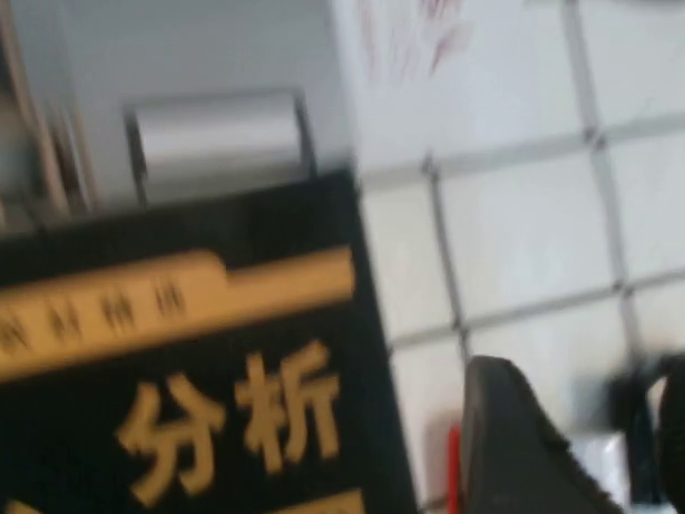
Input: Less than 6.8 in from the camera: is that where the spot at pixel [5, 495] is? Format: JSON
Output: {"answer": true}
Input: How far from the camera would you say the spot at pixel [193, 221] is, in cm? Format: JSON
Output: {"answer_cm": 13.2}
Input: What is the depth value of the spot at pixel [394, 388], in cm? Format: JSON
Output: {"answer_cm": 14.1}
